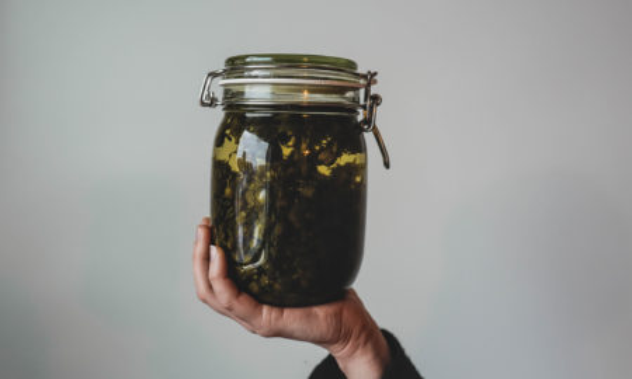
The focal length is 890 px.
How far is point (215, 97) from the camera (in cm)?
64.6
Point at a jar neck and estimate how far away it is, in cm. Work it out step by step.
Pixel: (291, 96)
Edge pixels: (224, 93), (358, 97)
Span in the image = √((358 − 224)² + (97 − 93)²) = 134 px
True span ≈ 9.3 cm
Depth = focal length × true span ÷ span in the image = 890 × 9.3 ÷ 134 = 61.8 cm
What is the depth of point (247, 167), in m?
0.595
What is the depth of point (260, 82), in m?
0.604
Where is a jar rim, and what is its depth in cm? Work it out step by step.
Pixel: (291, 61)
Edge pixels: (226, 59), (357, 63)
Span in the image = √((357 − 226)² + (63 − 59)²) = 131 px
True span ≈ 8.9 cm
Depth = focal length × true span ÷ span in the image = 890 × 8.9 ÷ 131 = 60.5 cm
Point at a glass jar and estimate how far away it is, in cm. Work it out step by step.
Pixel: (291, 173)
Edge pixels: (291, 55), (291, 305)
Span in the image = 305 − 55 = 250 px
True span ≈ 17.0 cm
Depth = focal length × true span ÷ span in the image = 890 × 17.0 ÷ 250 = 60.5 cm
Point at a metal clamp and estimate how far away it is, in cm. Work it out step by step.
Pixel: (372, 115)
Edge pixels: (367, 72), (386, 169)
Span in the image = √((386 − 367)² + (169 − 72)²) = 99 px
True span ≈ 7.0 cm
Depth = focal length × true span ÷ span in the image = 890 × 7.0 ÷ 99 = 62.9 cm
